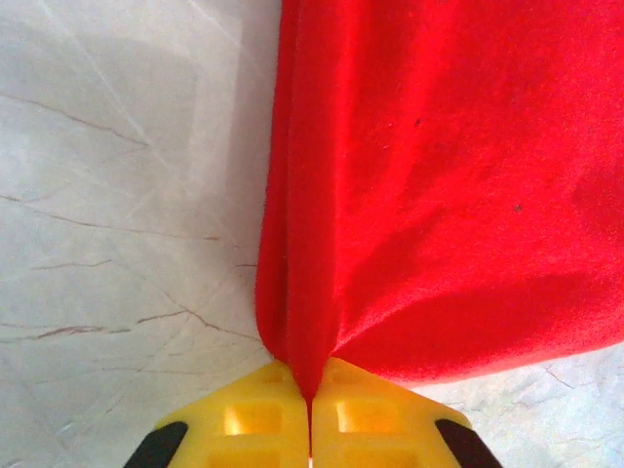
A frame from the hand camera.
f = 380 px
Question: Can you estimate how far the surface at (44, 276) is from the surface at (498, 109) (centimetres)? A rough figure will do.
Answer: Estimated: 11 cm.

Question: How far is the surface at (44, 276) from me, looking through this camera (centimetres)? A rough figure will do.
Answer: It's 7 cm away.

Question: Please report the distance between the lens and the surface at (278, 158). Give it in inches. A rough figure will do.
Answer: Estimated at 3 in.

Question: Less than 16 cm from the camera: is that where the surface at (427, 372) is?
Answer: yes

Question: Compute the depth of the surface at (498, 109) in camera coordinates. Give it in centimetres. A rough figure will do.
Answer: Roughly 10 cm.

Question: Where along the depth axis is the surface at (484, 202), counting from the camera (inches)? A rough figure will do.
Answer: 4 in.

